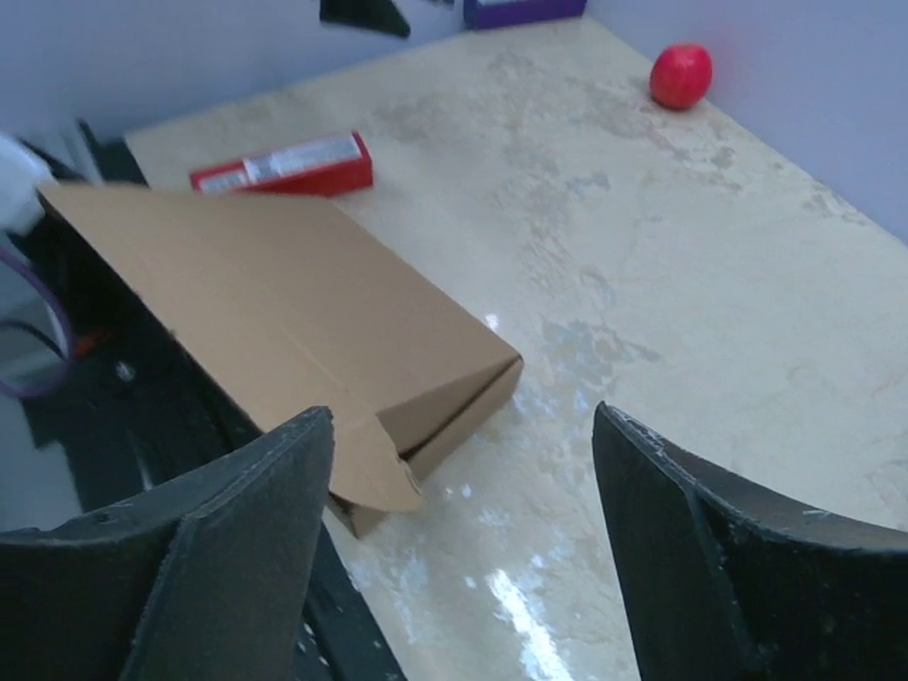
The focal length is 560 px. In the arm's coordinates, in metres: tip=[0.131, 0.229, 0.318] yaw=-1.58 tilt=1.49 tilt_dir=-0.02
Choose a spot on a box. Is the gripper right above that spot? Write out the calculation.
Box: pixel (284, 305)
Spot straight below the gripper: (444, 616)
Error right in the image ~ -0.113 m
Error up in the image ~ 0.167 m
Image right, in the arm's axes = (cos(yaw), sin(yaw)) = (cos(-1.58), sin(-1.58)) = (-0.009, -1.000)
Image up, in the arm's axes = (-sin(yaw), cos(yaw)) = (1.000, -0.009)
Move = error right * image right + error up * image up = -0.113 * (-0.009, -1.000) + 0.167 * (1.000, -0.009) = (0.168, 0.111) m
New position = tip + move = (0.131, 0.229) + (0.168, 0.111) = (0.299, 0.340) m
Distance to move = sqrt(0.168**2 + 0.111**2) = 0.201 m
Lined up (within 0.02 m)? 0.201 >= 0.02, so no
